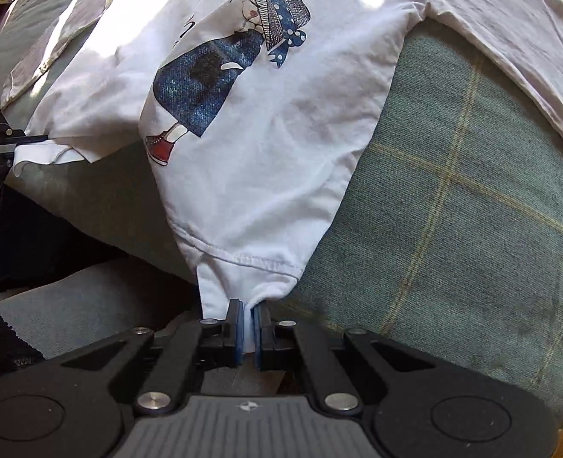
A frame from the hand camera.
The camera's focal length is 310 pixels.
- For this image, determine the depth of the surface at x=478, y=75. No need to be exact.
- Around 20cm.
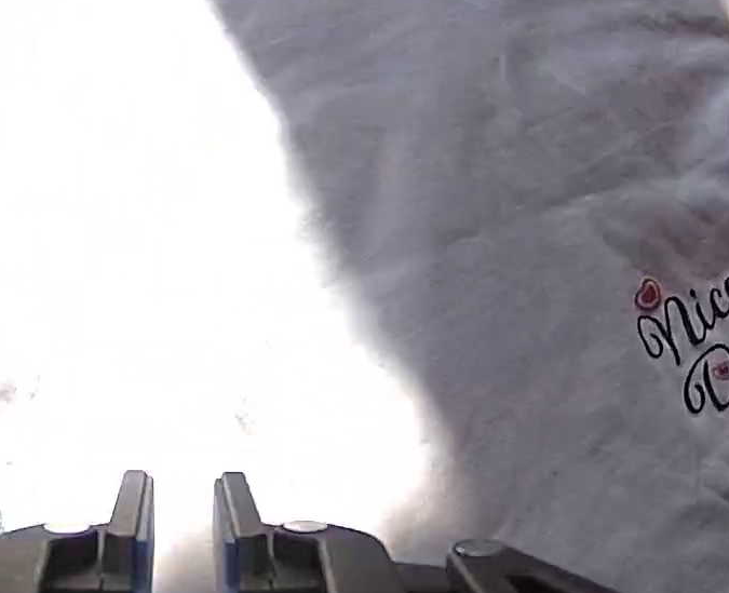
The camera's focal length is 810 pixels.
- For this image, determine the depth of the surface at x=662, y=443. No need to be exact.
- Around 25cm.
